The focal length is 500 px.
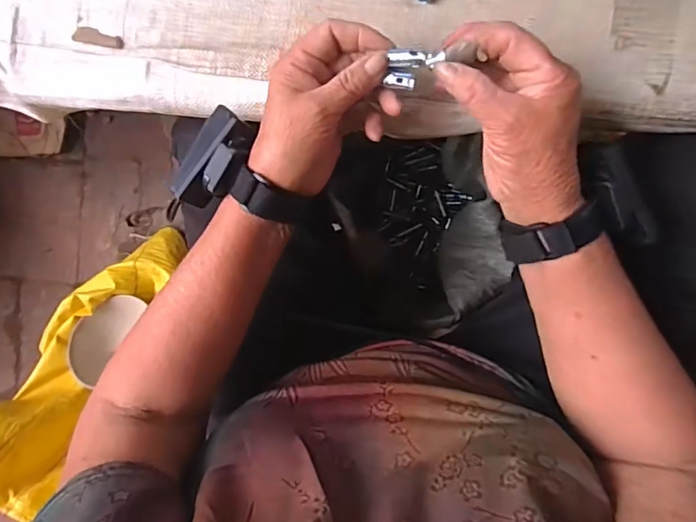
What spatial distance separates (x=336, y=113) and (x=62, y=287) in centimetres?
82.2

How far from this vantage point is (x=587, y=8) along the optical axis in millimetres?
360

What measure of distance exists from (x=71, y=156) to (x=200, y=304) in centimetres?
71.6

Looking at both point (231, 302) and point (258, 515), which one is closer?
point (258, 515)

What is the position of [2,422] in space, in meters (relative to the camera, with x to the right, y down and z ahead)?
(-0.481, 0.225, 0.670)

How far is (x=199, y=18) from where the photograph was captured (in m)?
0.387

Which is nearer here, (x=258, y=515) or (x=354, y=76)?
(x=258, y=515)

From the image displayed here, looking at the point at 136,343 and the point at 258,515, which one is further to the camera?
the point at 136,343

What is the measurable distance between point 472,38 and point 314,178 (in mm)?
131

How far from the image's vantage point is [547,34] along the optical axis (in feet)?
1.188

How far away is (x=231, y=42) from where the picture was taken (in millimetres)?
384

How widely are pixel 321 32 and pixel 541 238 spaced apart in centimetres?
19.2

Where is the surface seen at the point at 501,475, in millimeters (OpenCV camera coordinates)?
(88, 124, 292)

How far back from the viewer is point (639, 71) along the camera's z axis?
35.5 cm

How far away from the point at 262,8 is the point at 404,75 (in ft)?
0.474

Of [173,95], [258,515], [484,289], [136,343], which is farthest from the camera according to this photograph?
[484,289]

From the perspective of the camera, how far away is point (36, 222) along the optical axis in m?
0.902

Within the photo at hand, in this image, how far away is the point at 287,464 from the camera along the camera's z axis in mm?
306

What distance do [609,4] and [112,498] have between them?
1.504 ft

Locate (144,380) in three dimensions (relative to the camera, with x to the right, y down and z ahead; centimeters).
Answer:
(-14.5, 8.4, 34.6)

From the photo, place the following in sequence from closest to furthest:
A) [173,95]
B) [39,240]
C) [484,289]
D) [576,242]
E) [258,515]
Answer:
[258,515], [576,242], [173,95], [484,289], [39,240]

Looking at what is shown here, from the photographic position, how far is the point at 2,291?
35.99 inches

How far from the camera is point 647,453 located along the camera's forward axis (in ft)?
1.049
